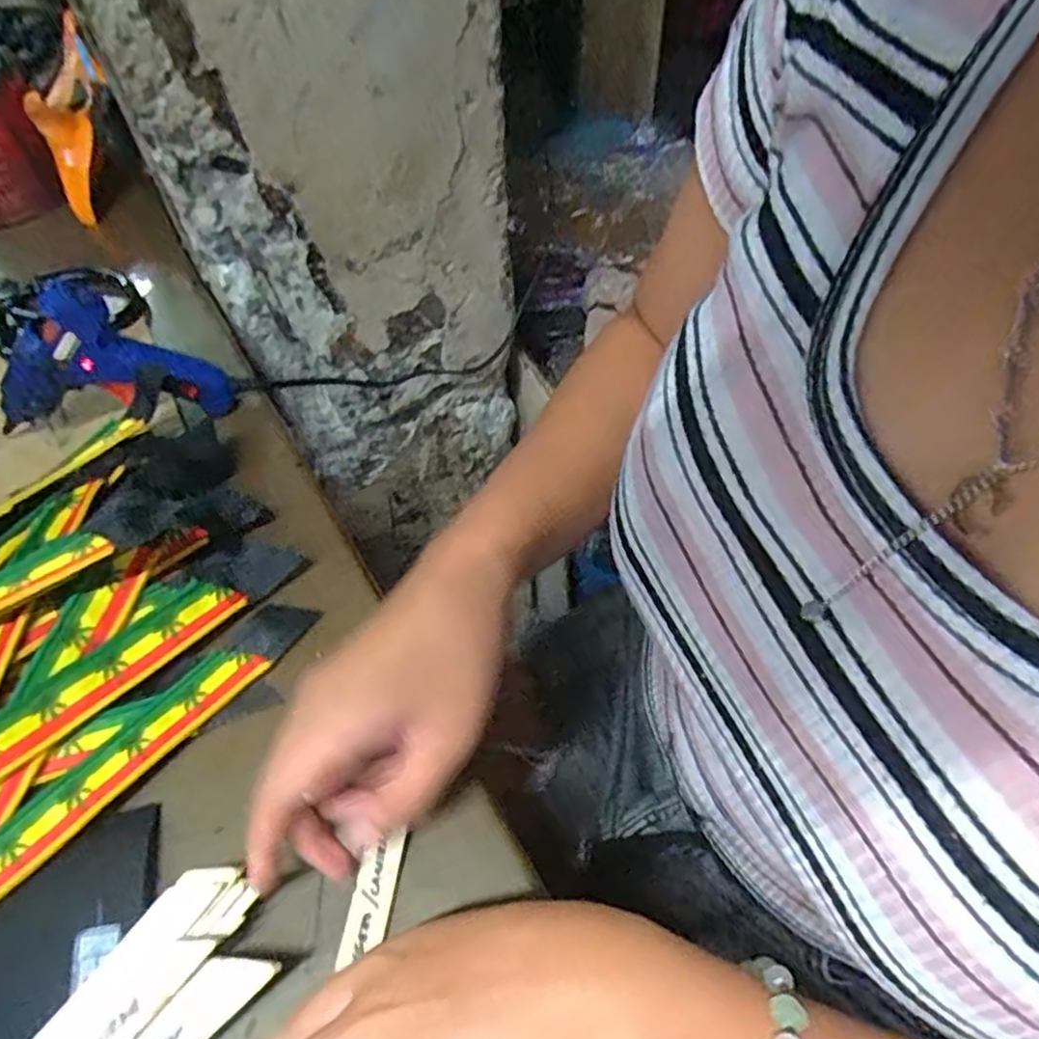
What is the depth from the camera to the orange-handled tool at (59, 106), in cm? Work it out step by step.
Edges: (69, 9), (94, 228)
True size across the line of sight ~ 17.3 cm
Size in the image = sqrt((94 - 69)**2 + (228 - 9)**2) = 220 px
Focal length ~ 690 px
Depth = focal length * true size / size in the image = 690 * 17.3 / 220 = 54.3 cm
